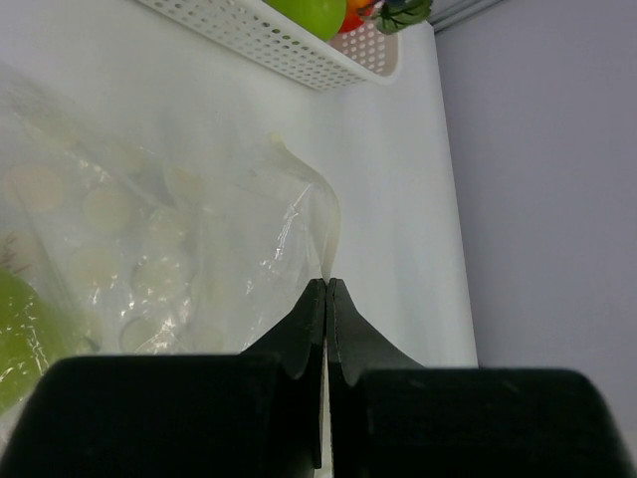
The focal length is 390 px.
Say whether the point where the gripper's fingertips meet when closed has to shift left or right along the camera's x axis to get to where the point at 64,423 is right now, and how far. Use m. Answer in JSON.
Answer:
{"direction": "left", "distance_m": 0.022}

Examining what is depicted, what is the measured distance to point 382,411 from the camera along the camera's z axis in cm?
3.2

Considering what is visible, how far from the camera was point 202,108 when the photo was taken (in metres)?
0.331

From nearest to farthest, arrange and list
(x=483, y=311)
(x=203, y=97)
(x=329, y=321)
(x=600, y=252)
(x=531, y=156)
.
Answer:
(x=329, y=321) → (x=203, y=97) → (x=600, y=252) → (x=531, y=156) → (x=483, y=311)

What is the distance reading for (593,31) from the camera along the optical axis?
2.134 ft

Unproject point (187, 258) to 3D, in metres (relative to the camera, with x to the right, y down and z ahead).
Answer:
(-0.104, 0.014, 0.296)

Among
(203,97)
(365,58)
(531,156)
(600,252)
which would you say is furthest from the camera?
(531,156)

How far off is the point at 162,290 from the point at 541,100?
0.725 m

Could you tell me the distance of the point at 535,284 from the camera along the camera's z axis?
703mm

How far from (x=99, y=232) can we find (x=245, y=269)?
0.116 metres

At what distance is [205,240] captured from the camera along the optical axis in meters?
0.309

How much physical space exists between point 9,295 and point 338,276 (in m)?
0.302

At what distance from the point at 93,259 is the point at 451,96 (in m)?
0.765

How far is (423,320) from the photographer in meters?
0.586

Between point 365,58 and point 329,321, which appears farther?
point 365,58

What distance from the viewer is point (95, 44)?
26.9 centimetres

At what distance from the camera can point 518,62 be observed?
2.383 feet

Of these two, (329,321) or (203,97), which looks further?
(203,97)

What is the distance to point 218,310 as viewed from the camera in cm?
31.0

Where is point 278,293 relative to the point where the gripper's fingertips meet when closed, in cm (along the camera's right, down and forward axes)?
(-4.0, 2.8, 19.0)

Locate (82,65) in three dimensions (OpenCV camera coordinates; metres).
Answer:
(-0.164, -0.118, 0.261)

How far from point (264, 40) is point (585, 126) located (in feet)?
1.948

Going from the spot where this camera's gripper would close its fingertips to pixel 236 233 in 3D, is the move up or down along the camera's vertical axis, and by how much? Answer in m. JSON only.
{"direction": "up", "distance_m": 0.024}

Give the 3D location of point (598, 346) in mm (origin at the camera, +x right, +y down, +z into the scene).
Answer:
(458, 177, 640)

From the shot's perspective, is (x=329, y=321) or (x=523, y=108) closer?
(x=329, y=321)

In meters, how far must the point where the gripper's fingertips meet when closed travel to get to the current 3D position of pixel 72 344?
0.180

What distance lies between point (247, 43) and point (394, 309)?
364 mm
